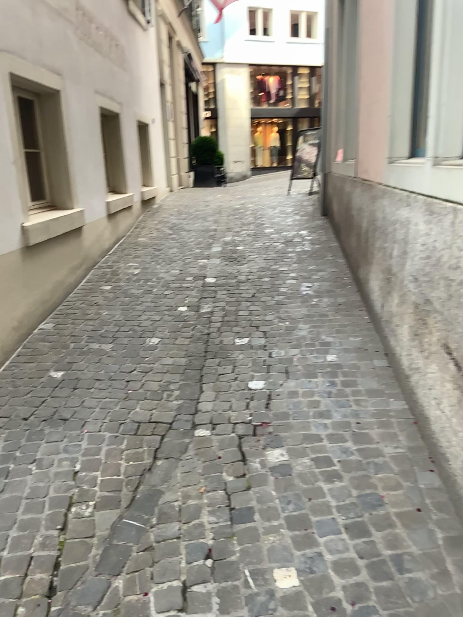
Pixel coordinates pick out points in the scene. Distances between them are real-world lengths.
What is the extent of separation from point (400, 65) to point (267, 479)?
2723 millimetres

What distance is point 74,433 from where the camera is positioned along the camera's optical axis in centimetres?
264

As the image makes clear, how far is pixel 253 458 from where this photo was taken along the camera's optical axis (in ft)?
7.87

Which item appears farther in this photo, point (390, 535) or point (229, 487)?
point (229, 487)

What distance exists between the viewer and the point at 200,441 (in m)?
2.57

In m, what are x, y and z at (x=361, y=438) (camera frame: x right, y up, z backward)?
(0.63, -0.66, -2.46)

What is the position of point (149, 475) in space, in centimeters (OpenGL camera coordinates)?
(-37, -80, -236)

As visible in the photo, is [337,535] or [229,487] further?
[229,487]

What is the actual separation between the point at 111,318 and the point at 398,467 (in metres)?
2.62

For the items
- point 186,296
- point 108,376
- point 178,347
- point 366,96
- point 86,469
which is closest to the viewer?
point 86,469

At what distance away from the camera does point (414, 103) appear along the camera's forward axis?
323 cm

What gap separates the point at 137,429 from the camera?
8.86ft

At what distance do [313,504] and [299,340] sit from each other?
63.5 inches

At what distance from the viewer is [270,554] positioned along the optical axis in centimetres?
185

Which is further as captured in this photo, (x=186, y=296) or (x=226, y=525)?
(x=186, y=296)

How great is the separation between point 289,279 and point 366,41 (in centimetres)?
208

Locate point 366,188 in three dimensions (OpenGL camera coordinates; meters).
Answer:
(1.04, 0.87, -3.93)

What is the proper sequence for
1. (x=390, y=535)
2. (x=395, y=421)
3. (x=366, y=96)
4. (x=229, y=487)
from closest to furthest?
(x=390, y=535), (x=229, y=487), (x=395, y=421), (x=366, y=96)

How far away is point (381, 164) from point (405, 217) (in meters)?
1.11

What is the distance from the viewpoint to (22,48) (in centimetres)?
407

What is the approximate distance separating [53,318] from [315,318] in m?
2.10

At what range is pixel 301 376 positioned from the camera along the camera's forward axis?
310 centimetres

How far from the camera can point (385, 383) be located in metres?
2.94
